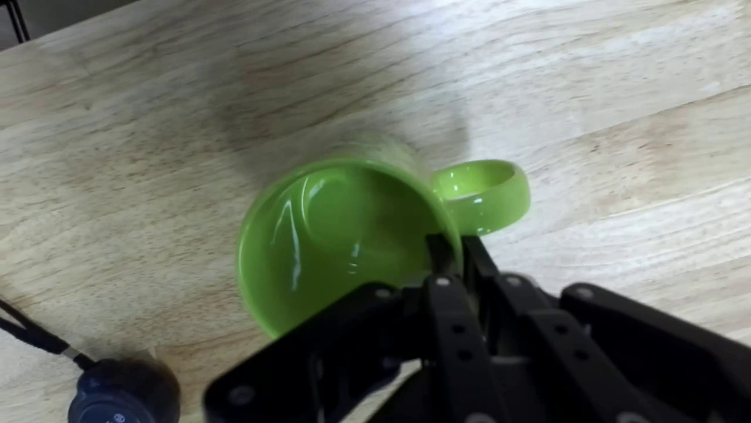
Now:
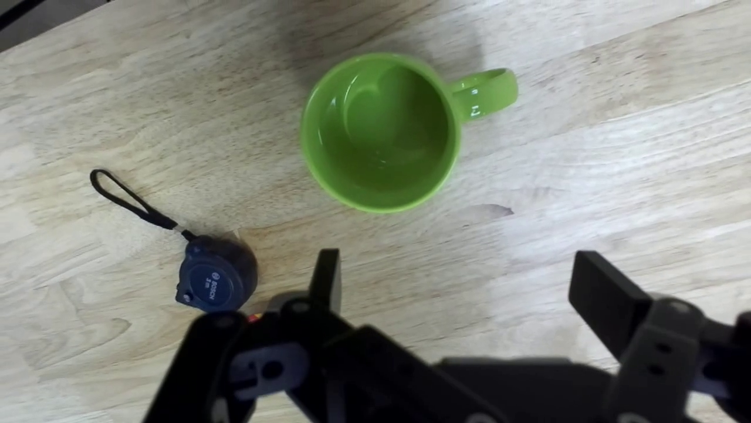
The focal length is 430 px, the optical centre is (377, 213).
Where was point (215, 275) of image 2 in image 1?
[118, 417]
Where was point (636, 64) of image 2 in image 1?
[640, 155]
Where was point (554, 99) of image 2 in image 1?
[548, 192]
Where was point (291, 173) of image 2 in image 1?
[226, 277]
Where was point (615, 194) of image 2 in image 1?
hidden
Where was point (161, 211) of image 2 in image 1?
[46, 328]
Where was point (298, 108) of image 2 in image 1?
[236, 199]
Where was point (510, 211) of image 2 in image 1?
hidden
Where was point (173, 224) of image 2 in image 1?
[63, 347]
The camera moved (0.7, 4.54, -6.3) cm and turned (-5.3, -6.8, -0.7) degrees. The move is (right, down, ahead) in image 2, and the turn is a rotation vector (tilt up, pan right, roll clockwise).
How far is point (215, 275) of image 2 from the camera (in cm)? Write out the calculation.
Match in image 1: (118, 417)
Lens distortion: small
Corrected for the turn = (118, 417) rotated by (5.3, 6.8, 0.7) degrees = (189, 357)
Disparity in y = 357 - 275 = 82 px
Pixels from centre = 357 - 213 = 144 px
Depth = (focal length · move down - pixels from centre · move ahead) / disparity = (430 · 4.54 - 144 · (-6.3)) / 82 = (1952.2 - (-907.2)) / 82 = 2859.4 / 82 = 34.9 cm
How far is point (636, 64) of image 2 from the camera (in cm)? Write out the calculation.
Match in image 1: (640, 155)
Lens distortion: small
Corrected for the turn = (640, 155) rotated by (5.3, 6.8, 0.7) degrees = (723, 111)
Disparity in x = 723 - 636 = 87 px
Pixels from centre = 723 - 377 = 346 px
Depth = (focal length · move right - pixels from centre · move ahead) / disparity = (430 · 0.7 - 346 · (-6.3)) / 87 = (301 - (-2179.8)) / 87 = 2480.8 / 87 = 28.5 cm
